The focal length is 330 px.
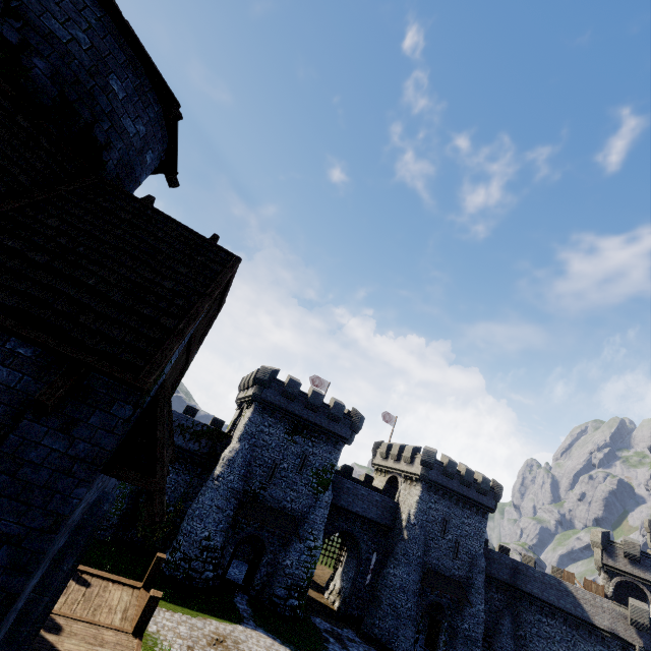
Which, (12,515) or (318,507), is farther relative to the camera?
(318,507)

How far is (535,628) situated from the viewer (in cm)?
3431

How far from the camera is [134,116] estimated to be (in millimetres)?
7199

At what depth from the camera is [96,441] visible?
3.91 m

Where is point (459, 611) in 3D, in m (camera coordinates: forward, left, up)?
(32.34, -13.29, -28.45)

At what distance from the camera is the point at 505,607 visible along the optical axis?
118 feet

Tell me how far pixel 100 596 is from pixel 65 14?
15.2 metres

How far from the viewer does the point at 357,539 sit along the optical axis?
110ft

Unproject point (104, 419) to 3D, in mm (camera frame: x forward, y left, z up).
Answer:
(3990, 2712, -1153)

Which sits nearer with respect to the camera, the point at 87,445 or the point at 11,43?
the point at 87,445

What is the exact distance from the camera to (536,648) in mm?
33531

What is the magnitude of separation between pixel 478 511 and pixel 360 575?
14.7 metres

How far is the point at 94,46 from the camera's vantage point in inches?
244

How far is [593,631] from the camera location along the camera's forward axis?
32.2 meters

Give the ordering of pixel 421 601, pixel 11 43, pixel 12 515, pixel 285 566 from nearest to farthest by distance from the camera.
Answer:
pixel 12 515 → pixel 11 43 → pixel 285 566 → pixel 421 601

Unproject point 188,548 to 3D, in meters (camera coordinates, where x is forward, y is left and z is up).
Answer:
(24.42, 10.26, -16.75)

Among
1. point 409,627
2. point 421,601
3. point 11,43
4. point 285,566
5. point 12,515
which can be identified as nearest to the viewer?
point 12,515

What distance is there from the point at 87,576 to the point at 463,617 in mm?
36153

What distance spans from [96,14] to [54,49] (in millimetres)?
1199

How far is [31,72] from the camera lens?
18.0 feet

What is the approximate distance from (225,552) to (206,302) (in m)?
28.3

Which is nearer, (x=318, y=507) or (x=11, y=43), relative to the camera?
(x=11, y=43)

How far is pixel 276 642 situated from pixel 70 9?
30069mm
